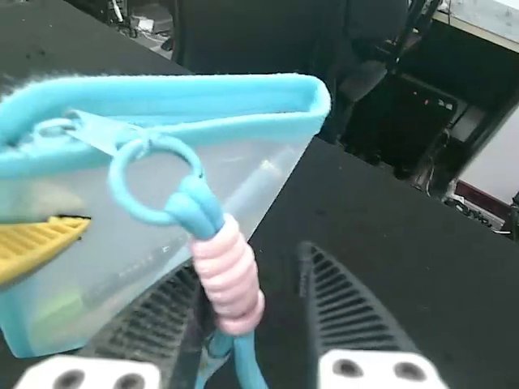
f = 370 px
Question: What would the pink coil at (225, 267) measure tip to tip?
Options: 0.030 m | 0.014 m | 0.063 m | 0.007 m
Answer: 0.030 m

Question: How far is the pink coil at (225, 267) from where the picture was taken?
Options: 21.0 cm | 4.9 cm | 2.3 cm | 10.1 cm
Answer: 10.1 cm

